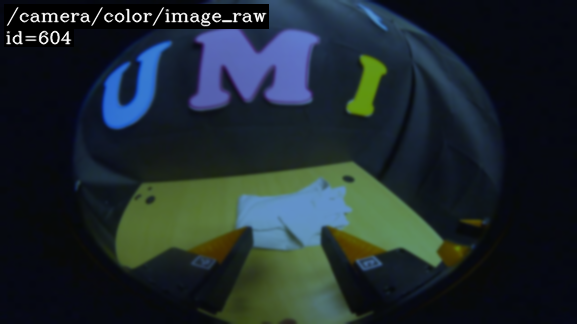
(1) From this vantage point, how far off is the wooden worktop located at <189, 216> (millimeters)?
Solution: 356 mm
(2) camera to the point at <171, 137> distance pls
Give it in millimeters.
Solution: 328 mm
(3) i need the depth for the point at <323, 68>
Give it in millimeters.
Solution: 330 mm
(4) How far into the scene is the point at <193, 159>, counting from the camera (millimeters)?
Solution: 424 mm
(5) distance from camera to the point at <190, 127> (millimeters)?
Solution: 332 mm
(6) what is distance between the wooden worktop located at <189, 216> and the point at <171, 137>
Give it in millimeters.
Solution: 289 mm
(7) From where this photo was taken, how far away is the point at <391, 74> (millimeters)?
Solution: 380 mm
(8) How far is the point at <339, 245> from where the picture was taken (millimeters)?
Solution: 101 mm
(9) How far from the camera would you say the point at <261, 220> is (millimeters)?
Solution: 358 mm
